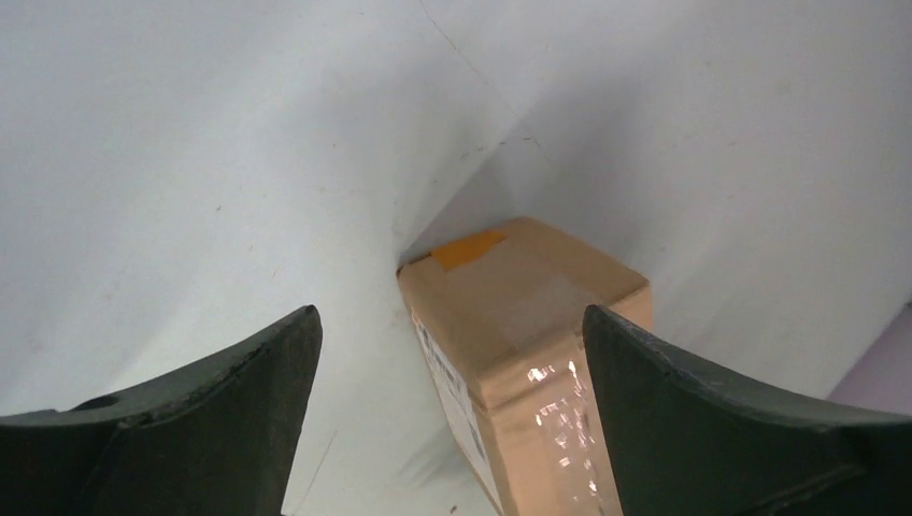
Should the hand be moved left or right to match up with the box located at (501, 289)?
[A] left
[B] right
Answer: [B]
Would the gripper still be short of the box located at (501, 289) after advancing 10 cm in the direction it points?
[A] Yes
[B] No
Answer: [B]
